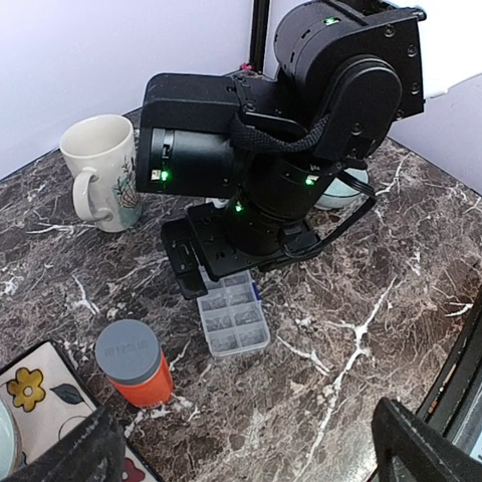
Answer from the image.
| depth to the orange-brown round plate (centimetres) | Orange-brown round plate not visible |
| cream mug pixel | [104, 171] |
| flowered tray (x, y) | [40, 386] |
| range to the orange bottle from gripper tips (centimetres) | 17.3 |
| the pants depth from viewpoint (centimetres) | Not in this picture |
